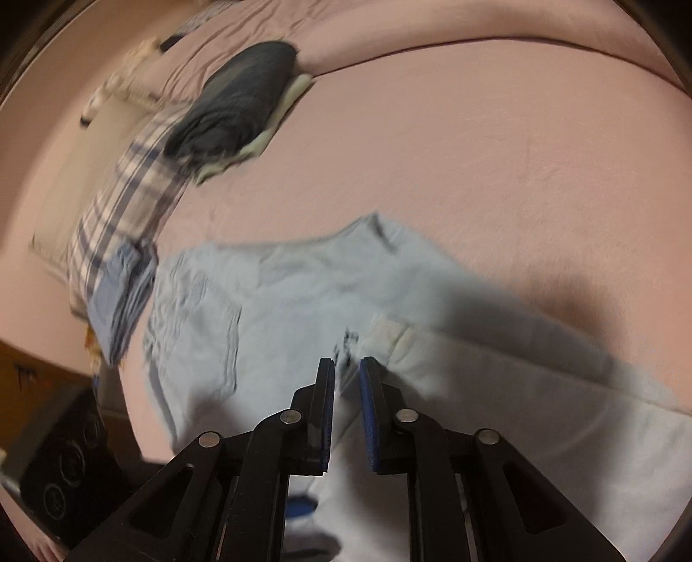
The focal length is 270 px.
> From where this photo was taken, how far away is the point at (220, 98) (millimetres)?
250
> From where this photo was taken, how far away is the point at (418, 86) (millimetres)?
180
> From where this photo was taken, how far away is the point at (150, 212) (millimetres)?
408
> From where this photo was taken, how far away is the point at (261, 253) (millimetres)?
168
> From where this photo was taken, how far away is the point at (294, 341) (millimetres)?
132
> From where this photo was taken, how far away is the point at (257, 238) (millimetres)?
212
